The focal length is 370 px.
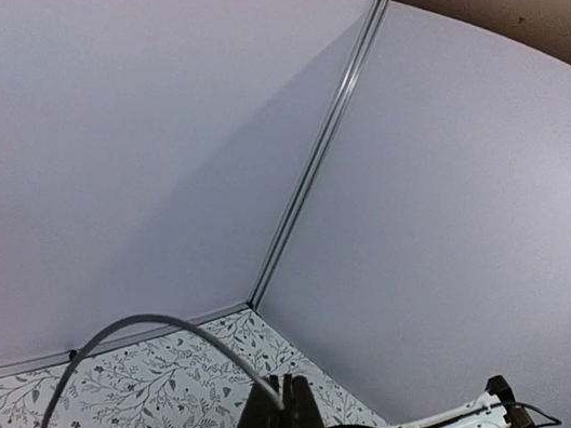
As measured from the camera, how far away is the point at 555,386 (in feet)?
1.999

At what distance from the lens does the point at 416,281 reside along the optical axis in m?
0.817

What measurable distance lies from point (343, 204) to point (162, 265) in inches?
18.25

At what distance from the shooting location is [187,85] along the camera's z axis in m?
0.569

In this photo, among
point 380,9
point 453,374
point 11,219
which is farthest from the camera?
point 380,9

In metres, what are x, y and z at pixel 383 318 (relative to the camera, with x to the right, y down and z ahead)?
(0.242, 0.259, 0.868)

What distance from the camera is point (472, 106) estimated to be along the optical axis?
2.367ft

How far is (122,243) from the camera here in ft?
2.074

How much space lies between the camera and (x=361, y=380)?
2.922 ft

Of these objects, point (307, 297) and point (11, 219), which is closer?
point (11, 219)

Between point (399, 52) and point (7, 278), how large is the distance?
3.107ft

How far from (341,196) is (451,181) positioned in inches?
11.20

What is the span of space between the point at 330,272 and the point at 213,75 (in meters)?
0.584

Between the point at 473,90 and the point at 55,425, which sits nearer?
the point at 55,425

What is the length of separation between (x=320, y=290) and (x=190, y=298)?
34.2cm

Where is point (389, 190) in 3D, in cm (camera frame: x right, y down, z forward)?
(24.8, -5.5, 85.2)

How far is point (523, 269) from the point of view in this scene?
26.33 inches

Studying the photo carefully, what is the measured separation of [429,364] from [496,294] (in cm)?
23.6

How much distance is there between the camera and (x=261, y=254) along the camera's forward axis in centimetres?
101.7

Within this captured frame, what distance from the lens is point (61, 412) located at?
50.2cm

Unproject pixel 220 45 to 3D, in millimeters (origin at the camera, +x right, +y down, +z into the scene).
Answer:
(-110, -284, 573)

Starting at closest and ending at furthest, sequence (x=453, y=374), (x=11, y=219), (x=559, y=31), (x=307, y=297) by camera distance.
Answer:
1. (x=11, y=219)
2. (x=453, y=374)
3. (x=307, y=297)
4. (x=559, y=31)

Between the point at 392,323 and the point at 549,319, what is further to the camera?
the point at 392,323
